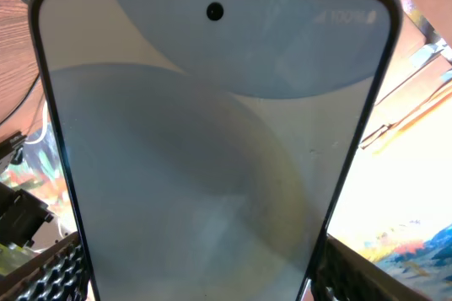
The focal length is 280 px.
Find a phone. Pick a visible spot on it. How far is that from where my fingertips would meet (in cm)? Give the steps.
Where the fingertips would meet: at (187, 246), depth ≈ 9.5 cm
Phone: at (207, 166), depth ≈ 7.4 cm
Ahead = object depth - fingertip depth = 7.4 - 9.5 = -2.1 cm
Right of the fingertips ≈ 0.5 cm
Down from the fingertips ≈ -2.9 cm
Distance = sqrt(ahead^2 + right^2 + down^2) = sqrt((-2.1)^2 + 0.5^2 + (-2.9)^2) = 3.6 cm
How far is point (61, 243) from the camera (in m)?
0.076
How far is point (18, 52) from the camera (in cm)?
37.5
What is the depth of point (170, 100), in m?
0.066
